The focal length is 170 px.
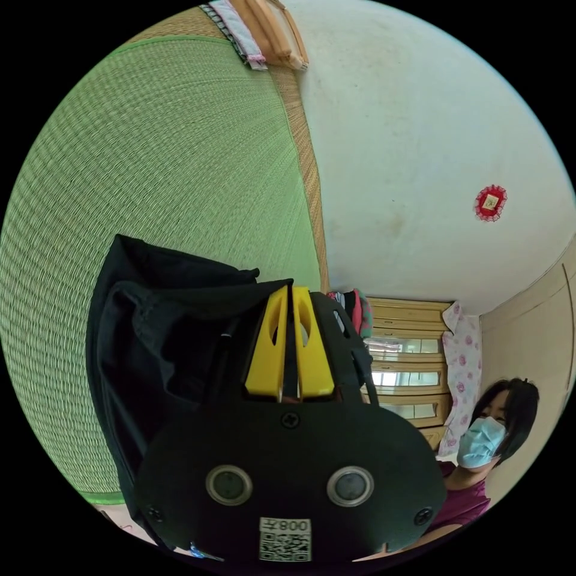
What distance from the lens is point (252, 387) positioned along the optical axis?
61mm

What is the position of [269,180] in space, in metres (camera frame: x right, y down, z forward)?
(-0.043, -0.238, 0.312)

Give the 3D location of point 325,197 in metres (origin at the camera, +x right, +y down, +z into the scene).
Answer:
(0.205, -0.547, 0.870)

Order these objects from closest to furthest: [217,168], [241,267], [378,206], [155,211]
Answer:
[155,211]
[217,168]
[241,267]
[378,206]

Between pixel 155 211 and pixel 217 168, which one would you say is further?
pixel 217 168

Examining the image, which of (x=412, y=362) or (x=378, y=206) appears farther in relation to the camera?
(x=412, y=362)

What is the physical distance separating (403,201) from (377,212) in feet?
0.574

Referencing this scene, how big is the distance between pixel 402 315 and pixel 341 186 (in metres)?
1.639

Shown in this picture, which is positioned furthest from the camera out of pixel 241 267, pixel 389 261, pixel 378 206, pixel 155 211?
pixel 389 261

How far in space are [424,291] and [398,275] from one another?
1.789 ft

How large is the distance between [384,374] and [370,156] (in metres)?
1.941

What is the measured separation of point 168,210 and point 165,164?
4.7 centimetres

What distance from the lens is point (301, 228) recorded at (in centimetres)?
57.6

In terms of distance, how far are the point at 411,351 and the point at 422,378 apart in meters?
0.354

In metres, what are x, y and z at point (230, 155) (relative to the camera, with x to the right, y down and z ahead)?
(-0.087, -0.198, 0.187)

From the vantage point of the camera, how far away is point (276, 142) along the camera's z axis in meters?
0.308

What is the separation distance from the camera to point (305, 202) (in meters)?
0.593

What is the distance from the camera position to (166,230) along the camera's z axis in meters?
0.127

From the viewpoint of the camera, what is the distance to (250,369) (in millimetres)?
68

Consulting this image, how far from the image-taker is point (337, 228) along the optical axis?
107.6 centimetres

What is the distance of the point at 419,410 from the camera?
125.3 cm

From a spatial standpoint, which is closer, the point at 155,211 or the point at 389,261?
the point at 155,211

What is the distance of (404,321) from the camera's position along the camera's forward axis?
1.685 metres
